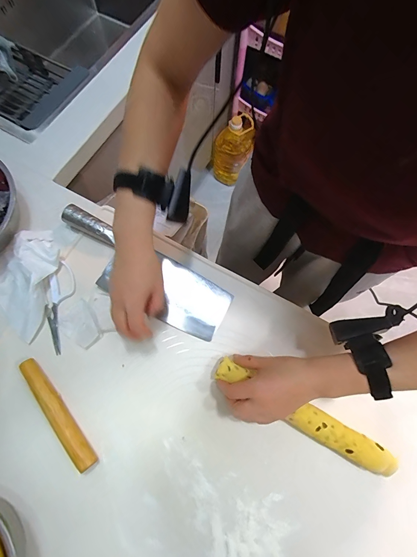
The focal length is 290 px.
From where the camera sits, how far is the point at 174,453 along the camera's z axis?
1.372 feet

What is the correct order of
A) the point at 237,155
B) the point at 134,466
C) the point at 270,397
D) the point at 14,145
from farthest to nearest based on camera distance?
the point at 237,155 > the point at 14,145 > the point at 134,466 > the point at 270,397

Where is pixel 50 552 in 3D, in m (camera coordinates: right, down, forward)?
(-0.205, 0.355, 0.375)

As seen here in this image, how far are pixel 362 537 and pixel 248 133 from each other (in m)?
1.35

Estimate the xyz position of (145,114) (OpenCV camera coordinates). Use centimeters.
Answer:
(-7.1, -18.2, 32.2)

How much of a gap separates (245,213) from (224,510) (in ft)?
1.51

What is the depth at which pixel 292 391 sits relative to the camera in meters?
0.37

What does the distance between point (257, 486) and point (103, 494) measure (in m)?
0.21

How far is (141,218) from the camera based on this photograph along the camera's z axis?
14.12 inches

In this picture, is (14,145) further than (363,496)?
Yes

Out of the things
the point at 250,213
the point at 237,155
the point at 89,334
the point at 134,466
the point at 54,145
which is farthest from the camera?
the point at 237,155

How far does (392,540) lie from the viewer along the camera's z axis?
386mm

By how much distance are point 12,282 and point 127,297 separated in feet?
0.80

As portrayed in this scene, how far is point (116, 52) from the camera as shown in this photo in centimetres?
67.5

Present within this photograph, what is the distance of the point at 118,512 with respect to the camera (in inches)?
15.40

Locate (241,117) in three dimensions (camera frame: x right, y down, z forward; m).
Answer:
(0.147, -0.713, 1.286)

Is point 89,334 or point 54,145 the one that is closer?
point 89,334

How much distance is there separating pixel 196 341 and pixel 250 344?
0.285ft

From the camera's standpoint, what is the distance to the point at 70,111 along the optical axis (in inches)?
24.61

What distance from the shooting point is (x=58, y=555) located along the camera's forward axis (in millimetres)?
375

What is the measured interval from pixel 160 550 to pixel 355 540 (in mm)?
258

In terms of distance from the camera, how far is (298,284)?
0.59 meters
